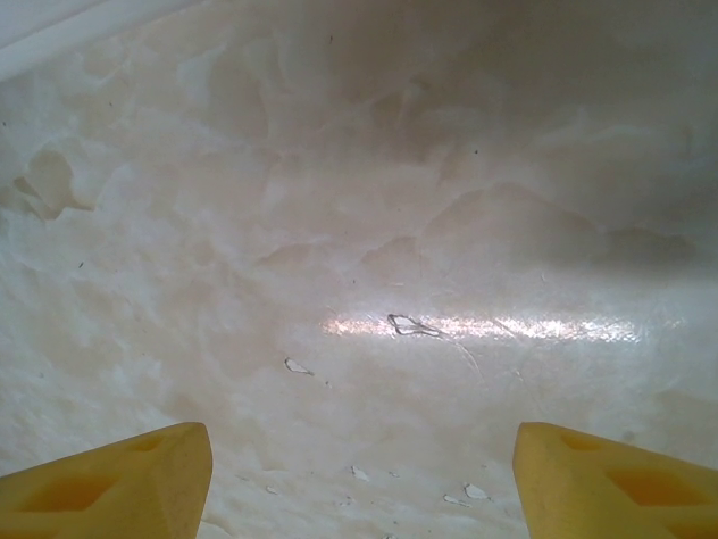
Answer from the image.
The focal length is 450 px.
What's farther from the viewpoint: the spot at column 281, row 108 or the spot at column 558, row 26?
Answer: spot at column 281, row 108
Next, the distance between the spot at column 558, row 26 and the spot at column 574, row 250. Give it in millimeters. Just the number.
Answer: 54
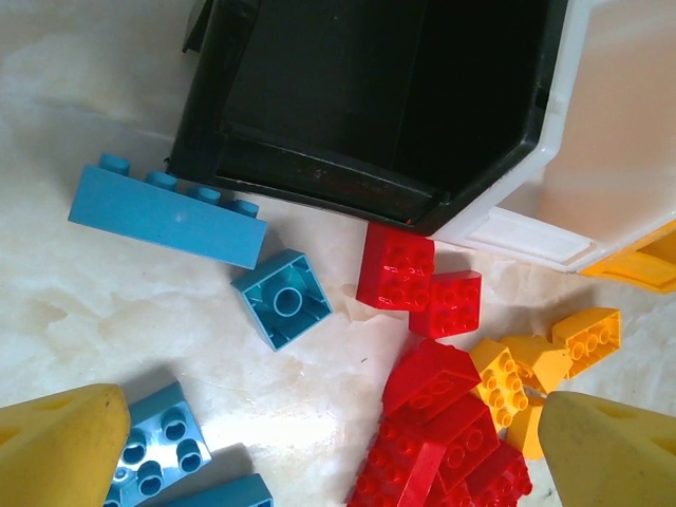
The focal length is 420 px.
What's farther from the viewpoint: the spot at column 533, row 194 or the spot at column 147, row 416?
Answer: spot at column 533, row 194
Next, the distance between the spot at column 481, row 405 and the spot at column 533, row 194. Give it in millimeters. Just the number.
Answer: 139
